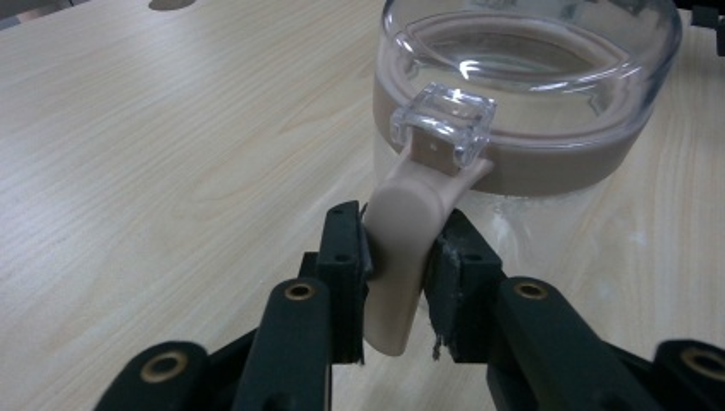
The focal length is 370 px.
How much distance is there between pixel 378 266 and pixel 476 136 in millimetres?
34

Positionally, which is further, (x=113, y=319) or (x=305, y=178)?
(x=305, y=178)

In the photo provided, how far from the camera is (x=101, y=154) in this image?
0.229m

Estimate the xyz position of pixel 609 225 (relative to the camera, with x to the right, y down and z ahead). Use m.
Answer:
(0.127, 0.010, 0.187)

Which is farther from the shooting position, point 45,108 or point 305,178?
point 45,108

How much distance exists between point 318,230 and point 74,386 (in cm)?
11.5

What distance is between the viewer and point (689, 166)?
8.43 inches

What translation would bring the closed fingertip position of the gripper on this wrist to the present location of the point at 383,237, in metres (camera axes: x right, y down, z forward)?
(-0.006, 0.000, -0.038)

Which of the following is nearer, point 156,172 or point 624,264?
point 624,264

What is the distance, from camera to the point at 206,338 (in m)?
0.152

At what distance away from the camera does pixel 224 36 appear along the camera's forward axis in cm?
33.8

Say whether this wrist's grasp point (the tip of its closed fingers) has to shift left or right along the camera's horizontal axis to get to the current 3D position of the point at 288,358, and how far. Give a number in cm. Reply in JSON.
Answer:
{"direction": "left", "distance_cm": 2.1}

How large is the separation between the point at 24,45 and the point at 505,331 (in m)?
0.455

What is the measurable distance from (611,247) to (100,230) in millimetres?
257

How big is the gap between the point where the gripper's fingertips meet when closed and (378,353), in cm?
6.3

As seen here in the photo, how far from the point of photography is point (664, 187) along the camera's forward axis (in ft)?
0.668

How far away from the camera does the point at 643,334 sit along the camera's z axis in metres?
0.149

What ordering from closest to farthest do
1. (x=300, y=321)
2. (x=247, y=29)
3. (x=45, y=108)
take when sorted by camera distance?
(x=300, y=321) → (x=45, y=108) → (x=247, y=29)

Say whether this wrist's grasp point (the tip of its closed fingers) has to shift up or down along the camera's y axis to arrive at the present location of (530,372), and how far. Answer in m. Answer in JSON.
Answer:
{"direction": "down", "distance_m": 0.019}

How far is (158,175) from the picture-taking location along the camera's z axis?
0.709ft

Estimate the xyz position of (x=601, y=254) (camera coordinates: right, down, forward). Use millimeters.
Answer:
(115, 24, 175)

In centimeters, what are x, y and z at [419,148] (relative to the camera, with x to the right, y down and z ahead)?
(1.1, -1.1, 7.1)

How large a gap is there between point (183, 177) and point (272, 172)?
0.052 meters

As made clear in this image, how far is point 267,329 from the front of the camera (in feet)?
0.199

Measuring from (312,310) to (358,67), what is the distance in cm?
26.5

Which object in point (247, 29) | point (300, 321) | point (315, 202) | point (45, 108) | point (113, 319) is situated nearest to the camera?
point (300, 321)

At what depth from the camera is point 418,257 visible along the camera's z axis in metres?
0.076
